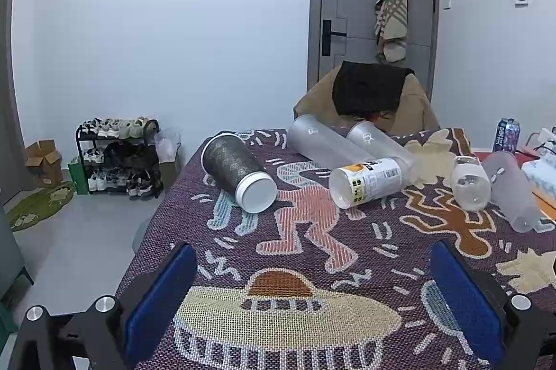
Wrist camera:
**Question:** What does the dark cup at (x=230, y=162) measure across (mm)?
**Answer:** 72

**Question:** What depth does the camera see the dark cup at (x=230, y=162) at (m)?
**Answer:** 0.436

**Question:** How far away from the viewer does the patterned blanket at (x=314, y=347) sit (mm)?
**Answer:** 224

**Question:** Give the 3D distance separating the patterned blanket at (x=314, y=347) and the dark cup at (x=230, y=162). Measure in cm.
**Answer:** 29.9

